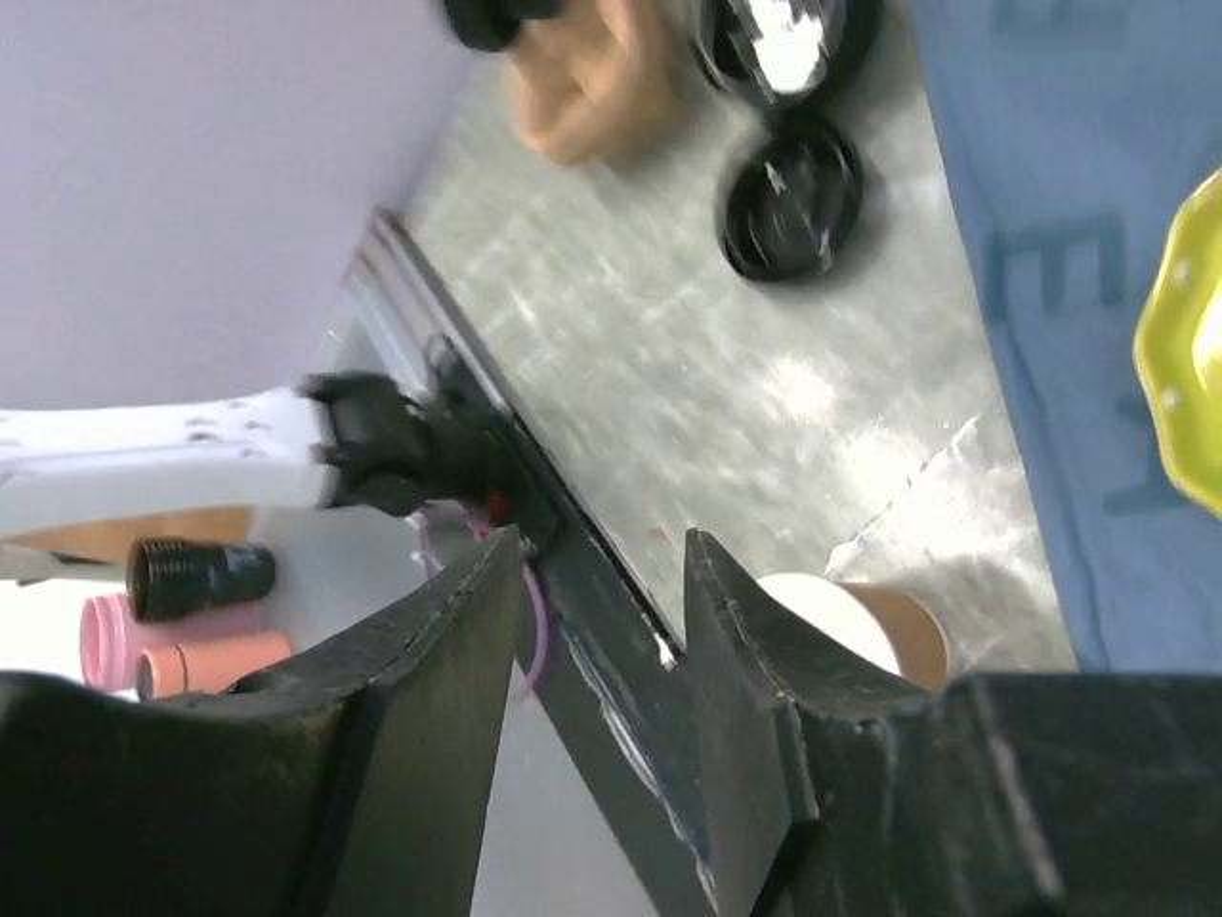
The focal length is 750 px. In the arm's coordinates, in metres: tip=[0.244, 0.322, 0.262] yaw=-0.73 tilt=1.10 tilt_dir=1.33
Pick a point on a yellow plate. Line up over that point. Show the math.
Yellow plate: at (1177, 342)
Spot straight below the gripper: (1011, 508)
Error right in the image ≈ 0.065 m
Error up in the image ≈ 0.065 m
Image right, in the arm's axes = (cos(yaw), sin(yaw)) = (cos(-0.73), sin(-0.73)) = (0.745, -0.667)
Image up, in the arm's axes = (-sin(yaw), cos(yaw)) = (0.667, 0.745)
Move = error right * image right + error up * image up = 0.065 * (0.745, -0.667) + 0.065 * (0.667, 0.745) = (0.092, 0.005) m
Target = tip + move = (0.244, 0.322) + (0.092, 0.005) = (0.336, 0.327) m
Length of the move = sqrt(0.092^2 + 0.005^2) = 0.092 m
Lined up already (within 0.02 m)? 0.092 >= 0.02, so no
